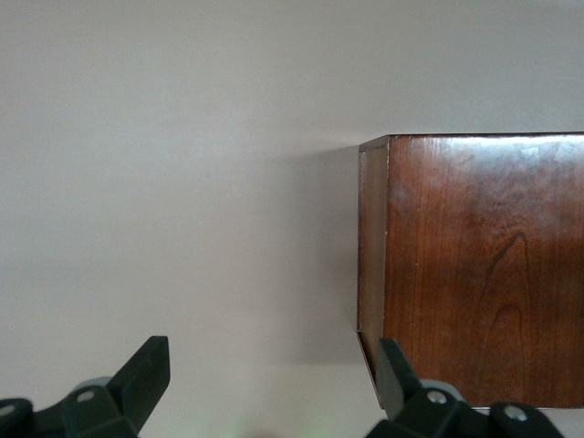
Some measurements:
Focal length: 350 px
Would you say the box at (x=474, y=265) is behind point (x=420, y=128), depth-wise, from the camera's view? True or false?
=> False
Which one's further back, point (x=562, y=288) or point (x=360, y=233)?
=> Point (x=360, y=233)
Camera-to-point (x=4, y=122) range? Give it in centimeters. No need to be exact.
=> About 61 centimeters
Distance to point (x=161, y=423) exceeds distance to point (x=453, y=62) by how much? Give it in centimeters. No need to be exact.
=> About 12 centimeters
